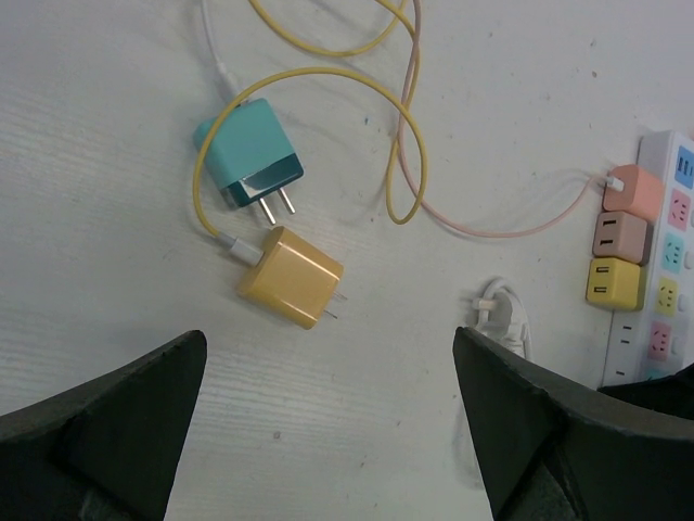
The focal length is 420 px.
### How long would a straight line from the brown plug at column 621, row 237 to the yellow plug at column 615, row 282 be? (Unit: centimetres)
4.0

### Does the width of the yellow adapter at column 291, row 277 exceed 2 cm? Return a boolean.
True

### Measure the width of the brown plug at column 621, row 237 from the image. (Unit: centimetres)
4.7

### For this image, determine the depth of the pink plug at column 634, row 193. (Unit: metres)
0.361

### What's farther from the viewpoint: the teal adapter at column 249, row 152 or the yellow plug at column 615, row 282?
yellow plug

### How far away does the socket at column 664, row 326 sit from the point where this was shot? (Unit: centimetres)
37.9

